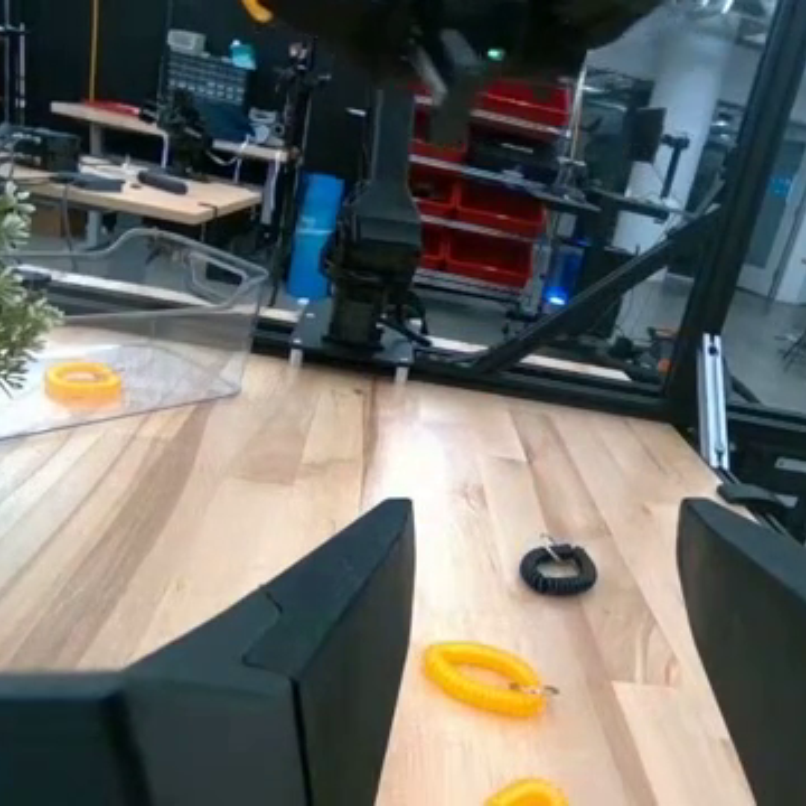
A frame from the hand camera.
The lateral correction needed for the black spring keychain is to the right.
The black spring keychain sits 18.9 inches from the camera.
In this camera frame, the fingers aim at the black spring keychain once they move down.
